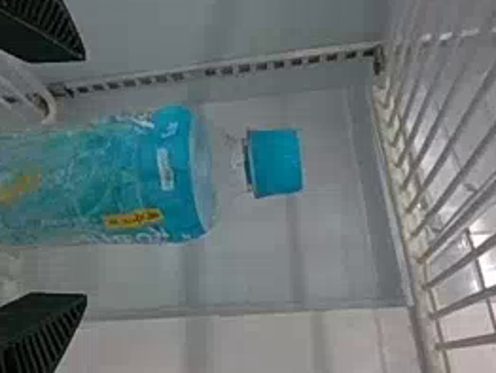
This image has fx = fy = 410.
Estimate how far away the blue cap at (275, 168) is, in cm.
17.6
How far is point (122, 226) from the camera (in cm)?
17.5
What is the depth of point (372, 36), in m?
0.309
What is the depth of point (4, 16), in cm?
13.0
